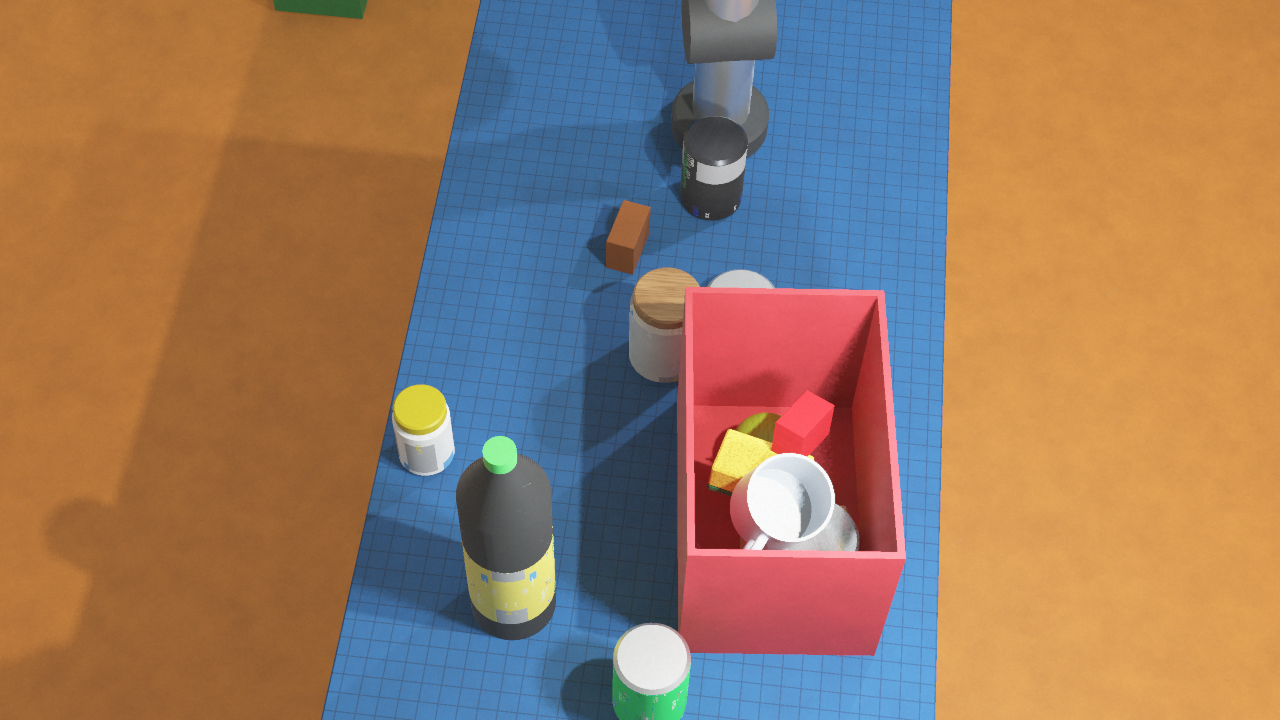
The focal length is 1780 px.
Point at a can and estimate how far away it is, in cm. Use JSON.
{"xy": [713, 167], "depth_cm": 201.9}
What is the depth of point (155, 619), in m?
2.655
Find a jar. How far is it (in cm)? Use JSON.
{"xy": [423, 430], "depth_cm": 183.2}
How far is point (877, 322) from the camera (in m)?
1.781
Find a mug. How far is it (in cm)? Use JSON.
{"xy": [782, 502], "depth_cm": 174.4}
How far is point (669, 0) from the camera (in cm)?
230.0
